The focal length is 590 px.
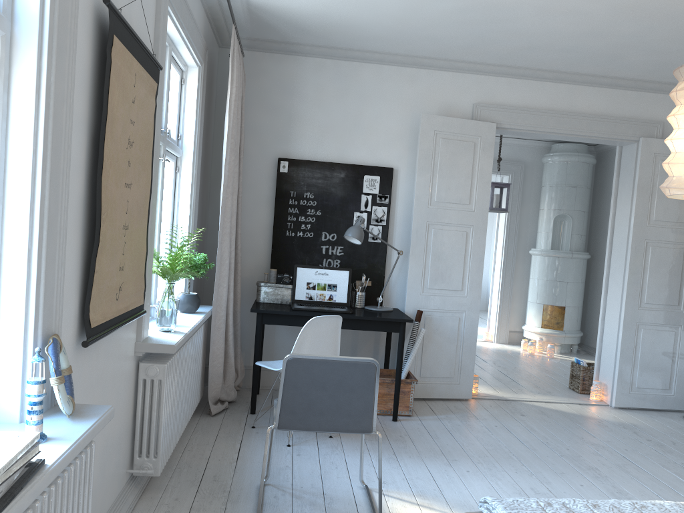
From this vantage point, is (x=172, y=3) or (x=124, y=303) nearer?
(x=124, y=303)

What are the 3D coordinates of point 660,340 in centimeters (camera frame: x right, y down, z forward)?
(277, 64, 515)

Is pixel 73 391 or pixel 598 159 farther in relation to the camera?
pixel 598 159

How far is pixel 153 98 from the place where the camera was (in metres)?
2.59

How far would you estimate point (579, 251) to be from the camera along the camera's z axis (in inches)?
303

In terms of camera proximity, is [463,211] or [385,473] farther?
[463,211]

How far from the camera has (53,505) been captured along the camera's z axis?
1462mm

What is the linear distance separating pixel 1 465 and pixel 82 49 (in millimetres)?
1269

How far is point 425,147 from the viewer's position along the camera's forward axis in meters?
4.79

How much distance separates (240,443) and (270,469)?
42 centimetres

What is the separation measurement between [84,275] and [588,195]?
23.3 feet

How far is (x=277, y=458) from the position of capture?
3439mm

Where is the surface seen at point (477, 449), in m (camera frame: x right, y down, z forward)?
(0.88, 1.18, 3.86)

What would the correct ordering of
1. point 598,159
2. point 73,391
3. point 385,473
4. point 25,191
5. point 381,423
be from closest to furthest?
point 25,191
point 73,391
point 385,473
point 381,423
point 598,159

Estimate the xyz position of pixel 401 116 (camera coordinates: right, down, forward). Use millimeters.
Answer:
(497, -1254, 4924)

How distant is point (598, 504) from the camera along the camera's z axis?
1731 mm

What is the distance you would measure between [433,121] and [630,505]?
359 cm

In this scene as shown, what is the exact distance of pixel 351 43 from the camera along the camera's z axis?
15.1 feet

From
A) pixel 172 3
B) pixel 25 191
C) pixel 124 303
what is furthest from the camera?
pixel 172 3

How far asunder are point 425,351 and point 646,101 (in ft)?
9.44

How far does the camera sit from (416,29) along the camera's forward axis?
13.8 feet

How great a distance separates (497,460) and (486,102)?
2904 mm

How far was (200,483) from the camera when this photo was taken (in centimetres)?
303
